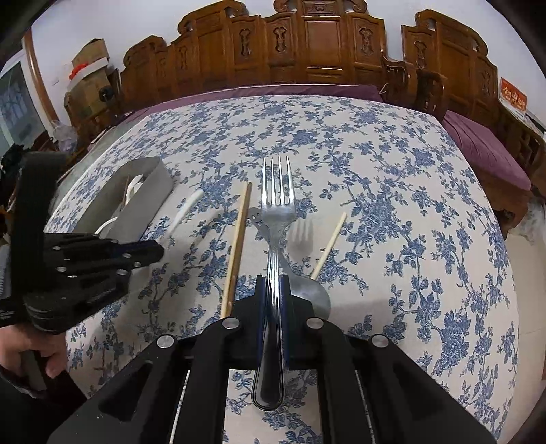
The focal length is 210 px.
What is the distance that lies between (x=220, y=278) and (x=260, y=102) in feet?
1.676

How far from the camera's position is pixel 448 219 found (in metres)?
0.214

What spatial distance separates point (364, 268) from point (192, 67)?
5.202ft

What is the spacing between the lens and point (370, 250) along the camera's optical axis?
21.0 centimetres

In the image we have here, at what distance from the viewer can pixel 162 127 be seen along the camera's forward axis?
1.760ft

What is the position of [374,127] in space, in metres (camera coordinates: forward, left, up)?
(0.369, -0.218, 0.217)

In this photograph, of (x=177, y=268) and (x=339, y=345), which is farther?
(x=177, y=268)

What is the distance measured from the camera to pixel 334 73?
0.882 m

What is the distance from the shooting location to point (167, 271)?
0.227 metres

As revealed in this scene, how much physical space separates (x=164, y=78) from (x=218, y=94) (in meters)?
0.641

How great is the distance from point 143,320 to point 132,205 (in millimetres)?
154

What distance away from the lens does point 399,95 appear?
0.543 meters

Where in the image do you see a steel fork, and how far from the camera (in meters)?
[277, 204], 0.162 meters

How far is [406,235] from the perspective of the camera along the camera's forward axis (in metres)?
0.211

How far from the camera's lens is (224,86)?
1103 millimetres

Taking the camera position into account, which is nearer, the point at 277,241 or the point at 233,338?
the point at 233,338

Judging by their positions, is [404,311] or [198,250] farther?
[198,250]

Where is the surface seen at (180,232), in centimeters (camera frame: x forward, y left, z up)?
(26.1, 12.2, -0.3)
